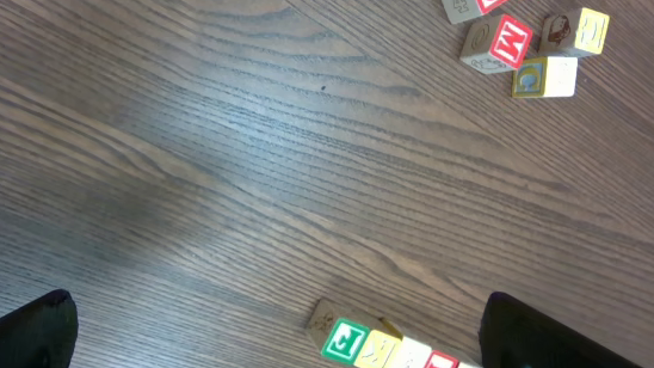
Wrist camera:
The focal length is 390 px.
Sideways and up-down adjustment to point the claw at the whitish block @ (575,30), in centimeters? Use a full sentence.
The in-plane displacement between the gripper axis and the whitish block @ (575,30) amounts to 23.2 centimetres to the right and 4.4 centimetres up.
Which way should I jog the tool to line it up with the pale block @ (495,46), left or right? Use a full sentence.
Relative to the gripper, the pale block @ (495,46) is on the right.
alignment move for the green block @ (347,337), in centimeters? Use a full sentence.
Centering the claw on the green block @ (347,337) means moving it 5.2 centimetres to the right and 14.8 centimetres down.
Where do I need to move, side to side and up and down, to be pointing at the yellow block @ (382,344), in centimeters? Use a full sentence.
The planar move that aligns the end effector with the yellow block @ (382,344) is 7.9 centimetres to the right and 16.1 centimetres down.
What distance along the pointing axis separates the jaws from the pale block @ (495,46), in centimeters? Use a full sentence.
The approach depth from the fingertips to the pale block @ (495,46) is about 21.6 centimetres.
